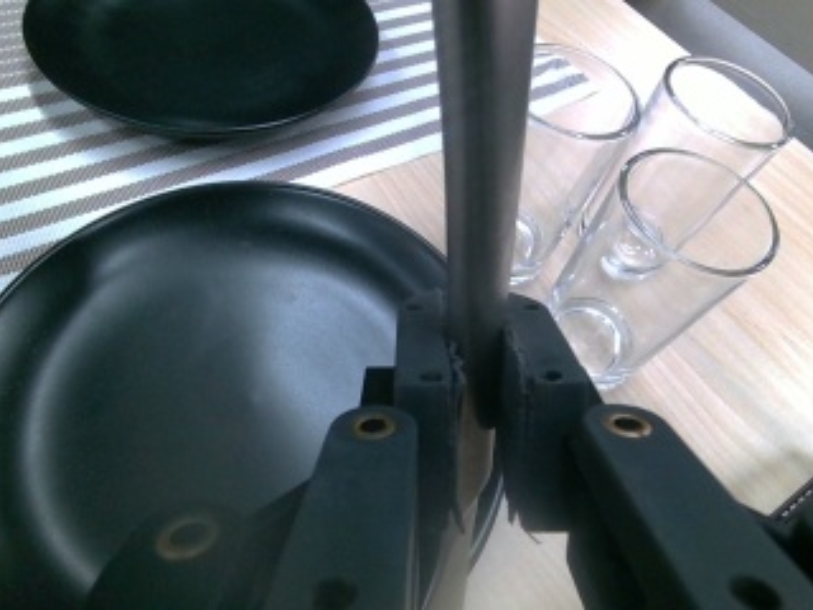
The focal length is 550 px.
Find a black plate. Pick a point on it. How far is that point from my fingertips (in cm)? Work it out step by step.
Where the fingertips would meet: pixel (464, 336), depth ≈ 11.2 cm
Black plate: pixel (199, 69), depth ≈ 35.2 cm
Forward = object depth - fingertip depth = 35.2 - 11.2 = 24.0 cm
Right of the fingertips ≈ -15.1 cm
Down from the fingertips ≈ -15.6 cm
Distance = sqrt(forward^2 + right^2 + down^2) = sqrt(24.0^2 + (-15.1)^2 + (-15.6)^2) = 32.4 cm
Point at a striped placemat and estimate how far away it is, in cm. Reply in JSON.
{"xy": [8, 166], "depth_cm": 29.6}
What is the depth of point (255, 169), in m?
0.324
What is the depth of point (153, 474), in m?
0.213
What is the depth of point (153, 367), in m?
0.235
